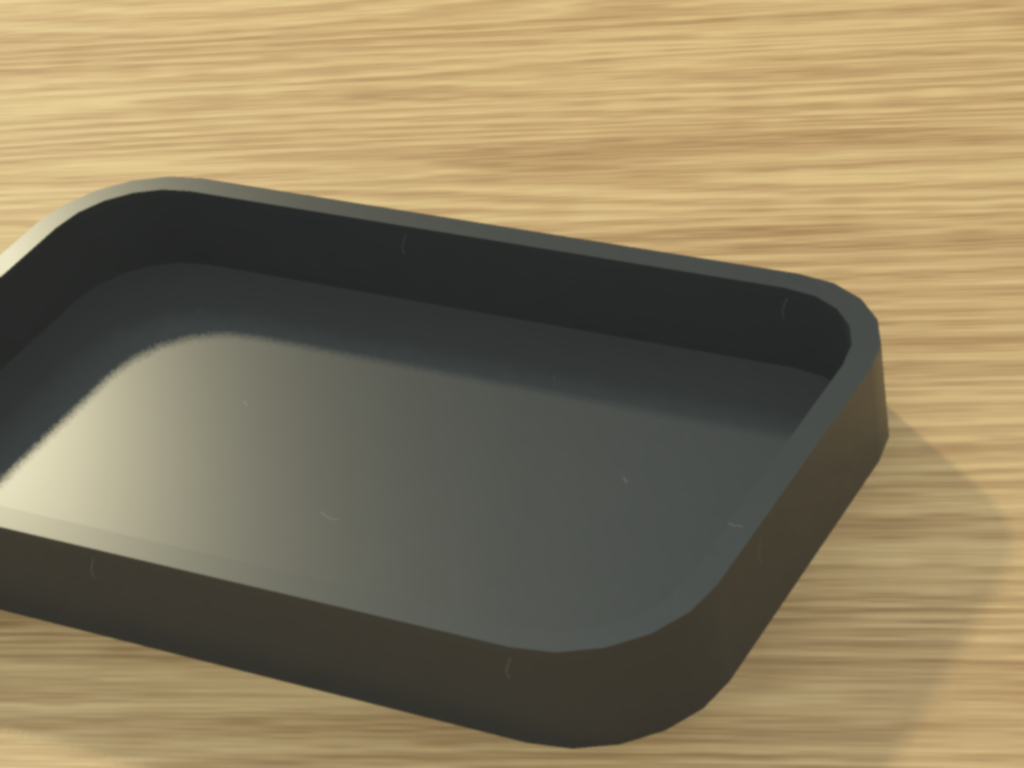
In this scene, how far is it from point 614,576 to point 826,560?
0.150 feet

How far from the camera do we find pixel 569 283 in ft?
2.314

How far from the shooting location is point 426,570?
0.642m

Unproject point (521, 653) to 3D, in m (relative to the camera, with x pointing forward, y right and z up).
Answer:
(0.580, 0.002, -0.053)

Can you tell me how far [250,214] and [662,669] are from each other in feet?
0.699

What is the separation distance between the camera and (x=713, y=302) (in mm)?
687

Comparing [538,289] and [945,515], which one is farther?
[538,289]

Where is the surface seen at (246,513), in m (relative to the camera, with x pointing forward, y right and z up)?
(0.669, -0.061, -0.030)

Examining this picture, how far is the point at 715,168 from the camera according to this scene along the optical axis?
2.536ft

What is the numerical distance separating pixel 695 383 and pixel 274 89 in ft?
0.696

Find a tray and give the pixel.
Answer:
(421, 451)

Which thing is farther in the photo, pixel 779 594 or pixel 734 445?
pixel 734 445

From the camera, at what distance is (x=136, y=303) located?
29.62 inches

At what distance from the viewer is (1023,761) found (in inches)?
22.41

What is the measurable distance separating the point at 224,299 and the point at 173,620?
0.458 feet

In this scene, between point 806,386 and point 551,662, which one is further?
point 806,386

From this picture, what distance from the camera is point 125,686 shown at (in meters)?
0.628

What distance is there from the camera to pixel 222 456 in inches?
27.15
